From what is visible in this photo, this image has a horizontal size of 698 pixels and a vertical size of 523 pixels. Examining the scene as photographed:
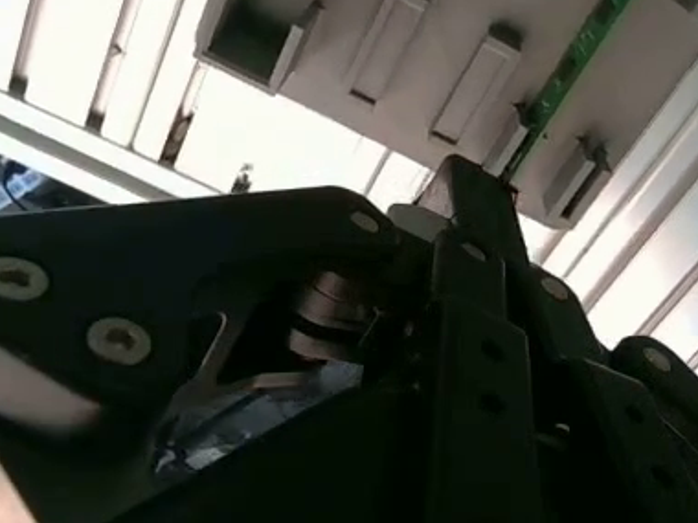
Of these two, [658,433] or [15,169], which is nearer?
[658,433]

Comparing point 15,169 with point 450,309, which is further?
point 15,169

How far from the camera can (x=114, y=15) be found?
0.349m

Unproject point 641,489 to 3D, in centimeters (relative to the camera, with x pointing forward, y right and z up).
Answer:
(8.0, 3.3, -2.6)

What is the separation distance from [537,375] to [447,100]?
247 mm

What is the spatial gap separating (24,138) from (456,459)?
37.4 centimetres

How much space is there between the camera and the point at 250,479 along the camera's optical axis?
2.86 inches

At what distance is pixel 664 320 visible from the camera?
0.402 m

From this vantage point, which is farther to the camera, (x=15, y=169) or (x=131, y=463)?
(x=15, y=169)

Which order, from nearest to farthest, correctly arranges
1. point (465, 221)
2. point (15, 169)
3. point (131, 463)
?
point (131, 463)
point (465, 221)
point (15, 169)

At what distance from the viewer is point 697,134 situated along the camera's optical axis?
340 millimetres

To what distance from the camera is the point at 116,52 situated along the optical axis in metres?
0.364

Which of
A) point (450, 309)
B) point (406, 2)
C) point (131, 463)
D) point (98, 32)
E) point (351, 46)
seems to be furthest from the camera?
point (98, 32)

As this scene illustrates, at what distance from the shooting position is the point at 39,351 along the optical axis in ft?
0.241

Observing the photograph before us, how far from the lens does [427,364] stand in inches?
3.63

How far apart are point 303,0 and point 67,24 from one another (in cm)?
11.8

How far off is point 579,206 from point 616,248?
0.057 metres

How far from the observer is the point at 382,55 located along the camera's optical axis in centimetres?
32.7

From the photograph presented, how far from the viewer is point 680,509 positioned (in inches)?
3.13

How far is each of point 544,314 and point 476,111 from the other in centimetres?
23.0

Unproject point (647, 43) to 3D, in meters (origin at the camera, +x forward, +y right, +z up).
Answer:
(0.315, 0.135, 0.099)

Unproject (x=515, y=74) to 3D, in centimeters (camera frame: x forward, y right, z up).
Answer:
(33.1, 7.7, 8.7)

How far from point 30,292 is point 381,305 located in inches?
2.12
